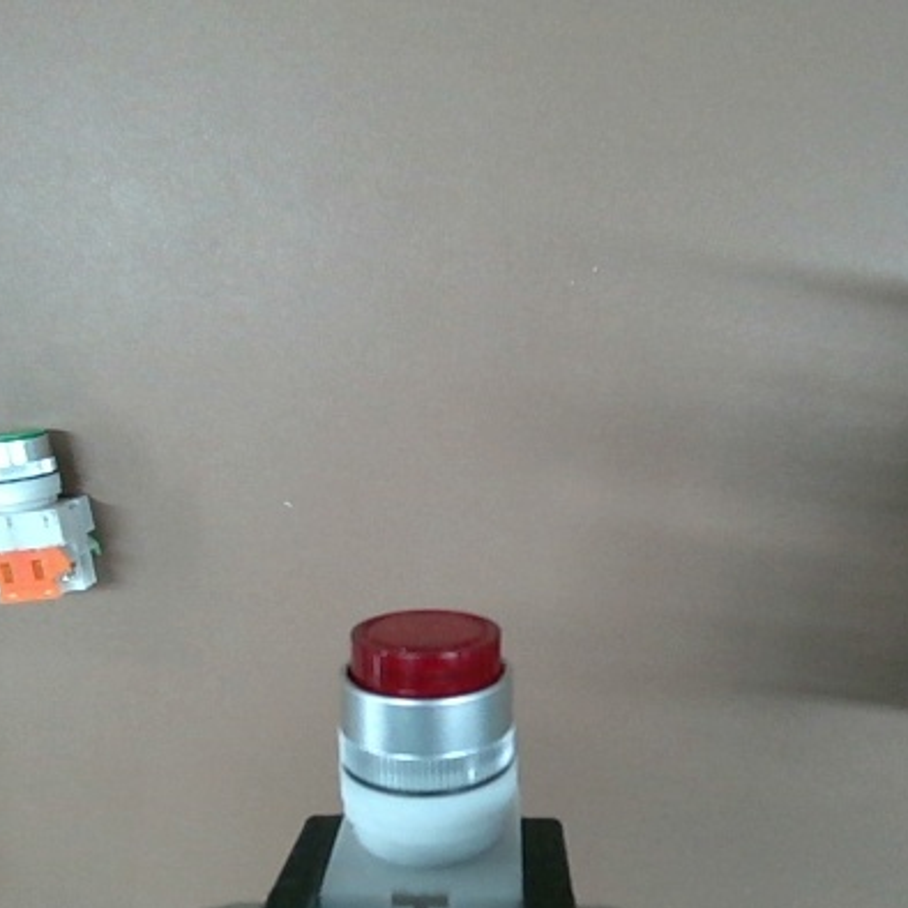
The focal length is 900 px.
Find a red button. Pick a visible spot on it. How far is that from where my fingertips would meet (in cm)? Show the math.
Where the fingertips would meet: pixel (430, 900), depth ~ 16.4 cm
Red button: pixel (411, 655), depth ~ 13.0 cm
Ahead = object depth - fingertip depth = 13.0 - 16.4 = -3.4 cm
Right of the fingertips ~ -0.1 cm
Down from the fingertips ~ -4.9 cm
Total distance = sqrt(ahead**2 + right**2 + down**2) = sqrt((-3.4)**2 + (-0.1)**2 + (-4.9)**2) = 6.0 cm
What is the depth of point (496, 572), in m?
0.366
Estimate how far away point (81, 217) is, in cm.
32.8
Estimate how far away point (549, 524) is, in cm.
36.1
